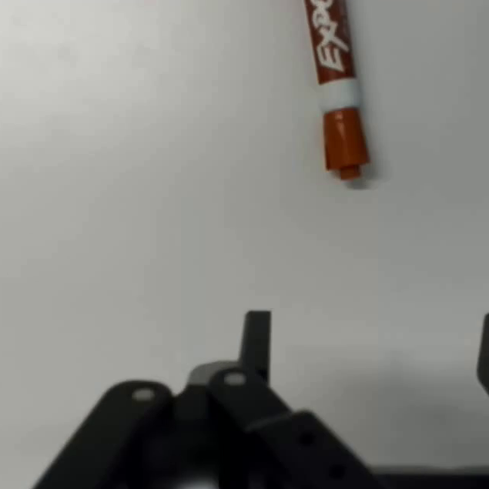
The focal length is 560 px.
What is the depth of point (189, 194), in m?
0.248
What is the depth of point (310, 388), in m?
0.260
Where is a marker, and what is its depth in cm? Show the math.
Location: (347, 155)
Opposite edges: (320, 91), (359, 85)
Size in pixels = sqrt((359 - 320)**2 + (91 - 85)**2) = 39 px
True size ~ 1.7 cm
Distance from the camera = focal length * true size / size in pixels = 560 * 1.7 / 39 = 24.4 cm
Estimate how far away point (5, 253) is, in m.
0.249
